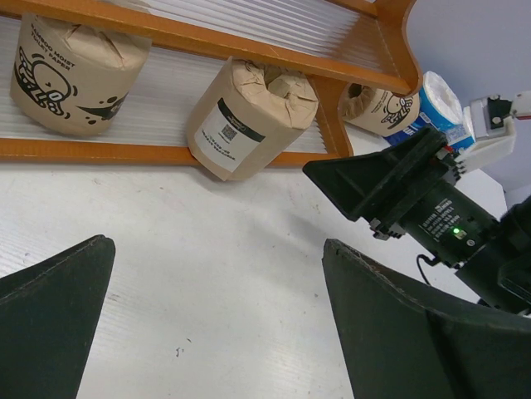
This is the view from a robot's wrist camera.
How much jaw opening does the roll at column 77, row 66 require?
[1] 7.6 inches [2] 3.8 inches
[2] 3.8 inches
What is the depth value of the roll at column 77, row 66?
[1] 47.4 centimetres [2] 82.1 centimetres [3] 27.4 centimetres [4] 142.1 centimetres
[3] 27.4 centimetres
